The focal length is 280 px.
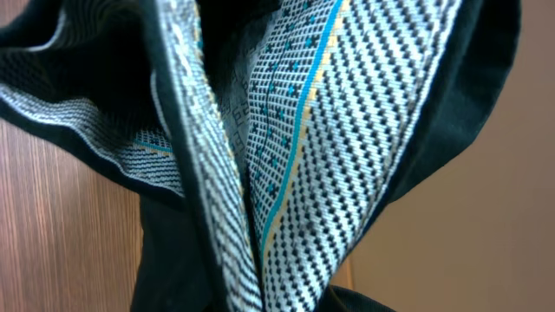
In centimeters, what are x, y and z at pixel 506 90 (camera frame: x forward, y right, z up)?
(33.6, 27.6, 8.0)

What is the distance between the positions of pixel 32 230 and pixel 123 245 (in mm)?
88

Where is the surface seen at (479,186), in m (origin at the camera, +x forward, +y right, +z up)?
(0.362, 0.263, -0.039)

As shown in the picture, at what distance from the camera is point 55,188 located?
0.299m

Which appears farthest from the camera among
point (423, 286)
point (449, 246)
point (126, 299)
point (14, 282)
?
point (423, 286)

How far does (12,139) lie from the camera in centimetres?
28.5

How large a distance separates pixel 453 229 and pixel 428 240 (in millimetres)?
43

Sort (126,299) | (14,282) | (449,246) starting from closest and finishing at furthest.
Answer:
1. (14,282)
2. (126,299)
3. (449,246)

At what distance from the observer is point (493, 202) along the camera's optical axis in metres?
0.350

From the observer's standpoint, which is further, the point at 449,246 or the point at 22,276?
the point at 449,246

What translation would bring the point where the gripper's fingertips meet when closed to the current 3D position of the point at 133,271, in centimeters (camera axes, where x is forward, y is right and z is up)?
(23.7, -17.1, -10.3)

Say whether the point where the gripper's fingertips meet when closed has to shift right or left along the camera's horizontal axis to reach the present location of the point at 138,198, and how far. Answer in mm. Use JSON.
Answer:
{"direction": "left", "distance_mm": 171}

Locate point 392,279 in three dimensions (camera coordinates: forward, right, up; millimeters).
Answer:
(470, 193, -207)

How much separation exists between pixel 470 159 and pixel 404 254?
18.1cm

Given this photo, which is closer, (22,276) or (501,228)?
(22,276)

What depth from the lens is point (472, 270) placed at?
0.371m

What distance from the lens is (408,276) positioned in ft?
1.464

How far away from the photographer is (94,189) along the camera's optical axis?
12.64 inches

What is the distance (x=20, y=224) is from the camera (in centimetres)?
27.9

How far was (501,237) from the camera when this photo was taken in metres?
0.344

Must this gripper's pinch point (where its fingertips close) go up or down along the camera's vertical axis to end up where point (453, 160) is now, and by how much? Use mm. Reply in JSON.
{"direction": "up", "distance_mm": 28}

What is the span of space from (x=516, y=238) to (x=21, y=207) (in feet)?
1.797

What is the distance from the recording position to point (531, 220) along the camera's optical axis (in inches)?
12.60

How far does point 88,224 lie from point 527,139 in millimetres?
510

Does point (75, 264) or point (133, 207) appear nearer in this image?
point (75, 264)

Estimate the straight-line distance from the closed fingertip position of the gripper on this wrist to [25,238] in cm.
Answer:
31.7

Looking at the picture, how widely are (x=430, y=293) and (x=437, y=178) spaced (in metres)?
0.173
